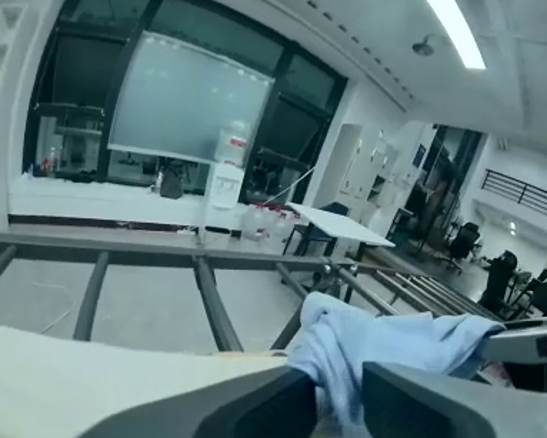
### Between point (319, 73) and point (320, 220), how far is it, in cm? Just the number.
247.2

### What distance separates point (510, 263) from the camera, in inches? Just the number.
52.0

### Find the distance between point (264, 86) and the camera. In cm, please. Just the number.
261.5

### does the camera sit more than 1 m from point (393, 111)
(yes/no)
Yes.

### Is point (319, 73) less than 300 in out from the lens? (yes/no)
Yes.

